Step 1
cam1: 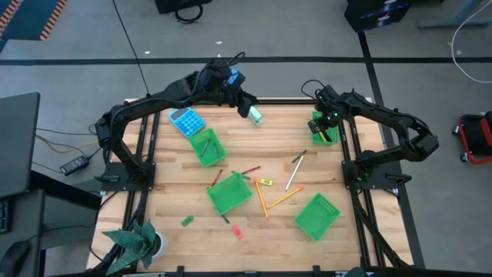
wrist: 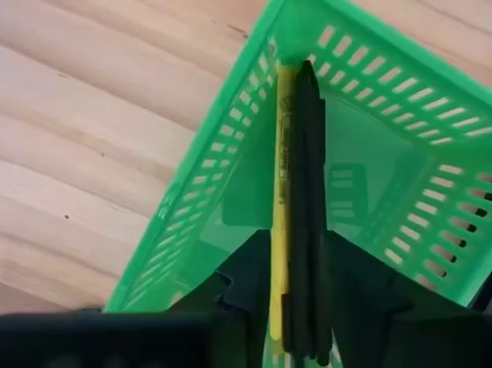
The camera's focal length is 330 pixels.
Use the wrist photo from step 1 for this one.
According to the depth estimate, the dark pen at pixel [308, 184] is 14 cm from the camera.
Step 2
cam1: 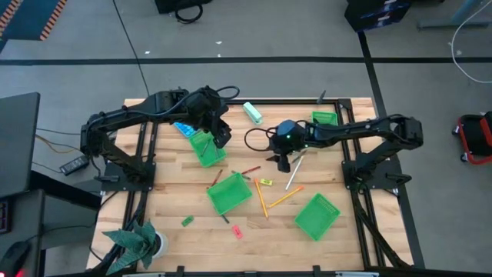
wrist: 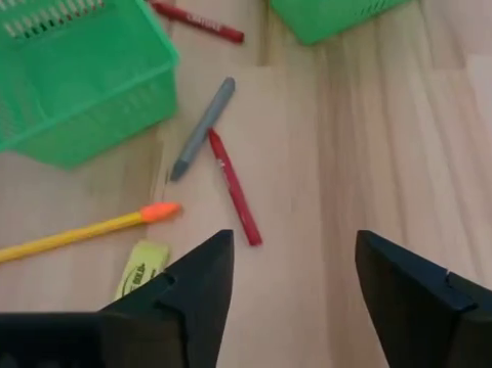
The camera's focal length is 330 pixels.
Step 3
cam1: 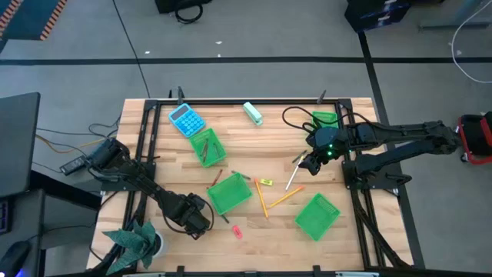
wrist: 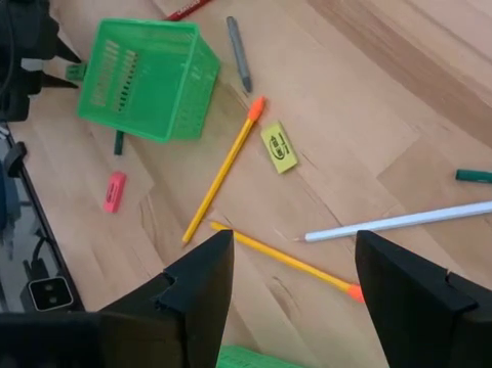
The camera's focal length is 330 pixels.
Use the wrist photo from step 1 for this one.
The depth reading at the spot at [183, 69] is 17 cm.
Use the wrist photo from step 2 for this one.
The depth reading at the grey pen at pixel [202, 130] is 23 cm.
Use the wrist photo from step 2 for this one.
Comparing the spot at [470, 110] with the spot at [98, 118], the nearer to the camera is the spot at [98, 118].
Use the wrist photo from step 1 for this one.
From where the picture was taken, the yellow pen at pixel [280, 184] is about 14 cm away.
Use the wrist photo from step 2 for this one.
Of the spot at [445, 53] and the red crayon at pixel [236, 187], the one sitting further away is the spot at [445, 53].
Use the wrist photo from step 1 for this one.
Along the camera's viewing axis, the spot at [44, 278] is 18 cm out.
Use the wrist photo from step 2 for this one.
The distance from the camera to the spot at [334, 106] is 24 cm.
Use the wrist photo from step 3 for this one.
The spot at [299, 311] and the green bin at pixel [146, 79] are 32 cm apart.
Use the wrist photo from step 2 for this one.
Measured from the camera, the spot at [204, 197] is 22 cm away.
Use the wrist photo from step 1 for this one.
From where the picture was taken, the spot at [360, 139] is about 16 cm away.
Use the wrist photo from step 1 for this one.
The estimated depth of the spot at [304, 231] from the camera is 14 cm.
